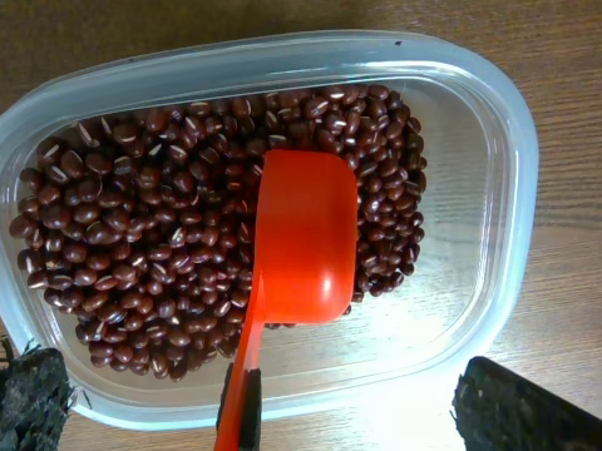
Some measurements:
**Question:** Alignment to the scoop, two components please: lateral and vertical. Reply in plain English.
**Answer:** It needs 0.4 in to the right and 0.4 in up.

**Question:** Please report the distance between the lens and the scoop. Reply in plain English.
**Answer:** 4.7 in from the camera.

